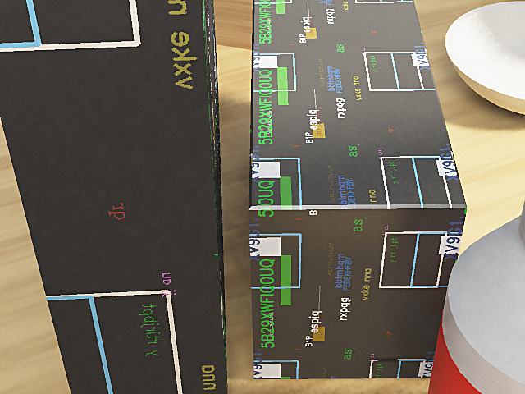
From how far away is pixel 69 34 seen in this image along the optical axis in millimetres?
189

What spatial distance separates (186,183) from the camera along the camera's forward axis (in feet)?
0.717

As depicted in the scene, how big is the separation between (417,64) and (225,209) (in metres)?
0.103

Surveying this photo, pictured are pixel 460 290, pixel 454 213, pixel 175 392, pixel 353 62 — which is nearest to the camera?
pixel 460 290

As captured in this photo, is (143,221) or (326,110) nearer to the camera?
(143,221)

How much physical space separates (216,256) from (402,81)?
93 millimetres

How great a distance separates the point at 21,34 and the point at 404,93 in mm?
133

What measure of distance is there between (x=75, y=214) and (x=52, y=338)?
0.098m

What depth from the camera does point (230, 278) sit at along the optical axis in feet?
1.072

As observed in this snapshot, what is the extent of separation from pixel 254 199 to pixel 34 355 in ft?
0.356

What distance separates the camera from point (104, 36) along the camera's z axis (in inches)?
7.48

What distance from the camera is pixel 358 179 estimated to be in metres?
0.250

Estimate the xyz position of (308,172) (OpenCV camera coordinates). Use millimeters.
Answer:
(13, -7, 252)

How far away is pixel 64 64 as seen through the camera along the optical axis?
0.194 metres

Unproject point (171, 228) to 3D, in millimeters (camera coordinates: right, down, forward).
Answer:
(-24, 8, 228)

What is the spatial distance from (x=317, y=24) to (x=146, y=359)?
132 millimetres

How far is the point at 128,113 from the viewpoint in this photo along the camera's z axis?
20.4cm

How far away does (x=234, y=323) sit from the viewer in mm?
310

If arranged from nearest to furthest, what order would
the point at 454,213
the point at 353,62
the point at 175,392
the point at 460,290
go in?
the point at 460,290 → the point at 454,213 → the point at 175,392 → the point at 353,62

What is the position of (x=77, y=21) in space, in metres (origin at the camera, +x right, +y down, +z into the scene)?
(-0.039, -0.037, 0.187)

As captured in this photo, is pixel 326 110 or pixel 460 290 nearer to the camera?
pixel 460 290

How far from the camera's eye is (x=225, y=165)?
0.376m

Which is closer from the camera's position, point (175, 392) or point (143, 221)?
point (143, 221)
